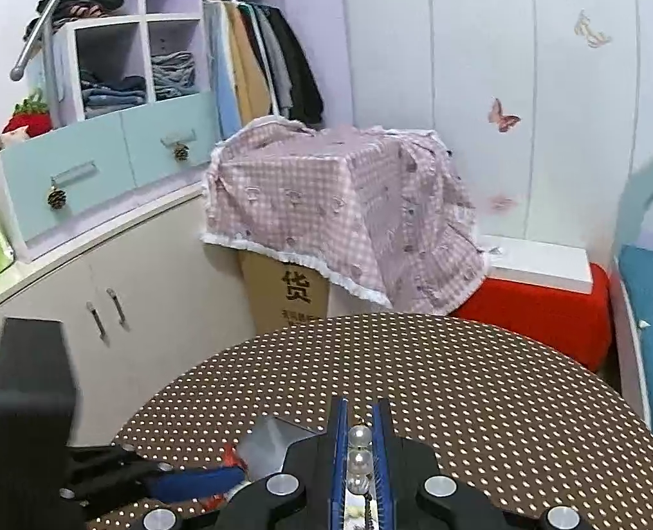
1. Which one is more in the foreground, the spot at <338, 113> or the spot at <40, 155>?
The spot at <40, 155>.
2. Tell me the distance between the camera and the spot at <531, 142>. Round it.
About 1.3 m.
3. the spot at <155, 223> or the spot at <213, 322> nearer to camera
The spot at <155, 223>.
4. Is distance camera to the spot at <138, 398> smaller than 0.71 m?
No.
